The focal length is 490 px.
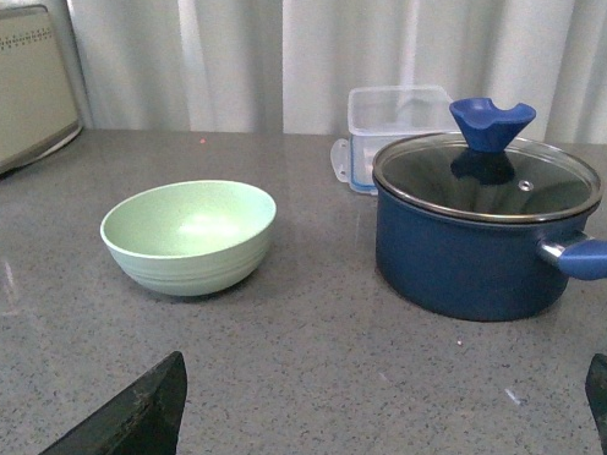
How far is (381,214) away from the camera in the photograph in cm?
37.6

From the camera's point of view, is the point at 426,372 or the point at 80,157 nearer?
the point at 426,372

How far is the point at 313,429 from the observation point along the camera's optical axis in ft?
0.88

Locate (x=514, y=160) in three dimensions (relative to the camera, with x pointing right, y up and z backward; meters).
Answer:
(0.166, 0.052, -0.375)

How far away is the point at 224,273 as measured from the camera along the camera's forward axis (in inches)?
14.04

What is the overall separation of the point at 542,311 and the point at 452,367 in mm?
100

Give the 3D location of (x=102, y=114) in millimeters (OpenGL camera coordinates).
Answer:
(-315, 177, -797)

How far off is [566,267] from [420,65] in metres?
0.46

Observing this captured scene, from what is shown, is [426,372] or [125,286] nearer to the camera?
[426,372]

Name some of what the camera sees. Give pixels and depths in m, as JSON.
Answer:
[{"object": "green bowl", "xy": [190, 234], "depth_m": 0.440}]

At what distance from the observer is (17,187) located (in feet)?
1.99

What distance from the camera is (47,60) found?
700 mm

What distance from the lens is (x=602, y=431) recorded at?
0.09m

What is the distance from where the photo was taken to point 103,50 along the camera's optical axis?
0.74 metres

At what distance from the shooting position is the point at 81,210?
0.54 meters

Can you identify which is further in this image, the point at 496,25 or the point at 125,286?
the point at 496,25

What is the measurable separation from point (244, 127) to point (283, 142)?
85 mm

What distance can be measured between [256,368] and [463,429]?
5.21 inches
